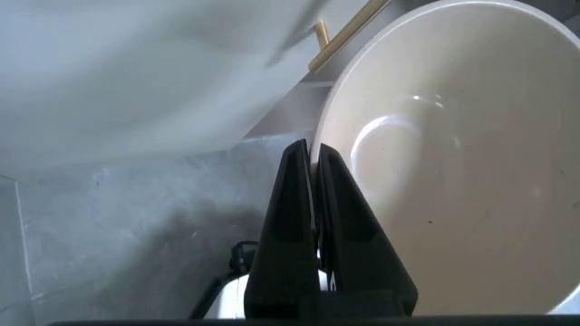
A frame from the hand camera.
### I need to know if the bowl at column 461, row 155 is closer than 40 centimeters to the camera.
Yes.

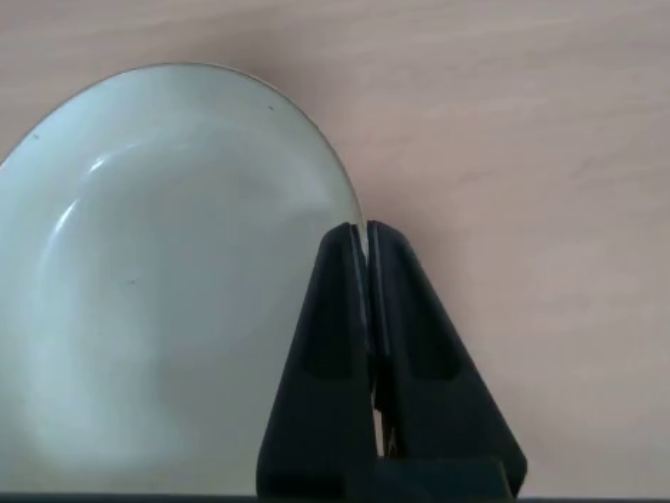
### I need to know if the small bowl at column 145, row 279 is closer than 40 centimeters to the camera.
Yes.

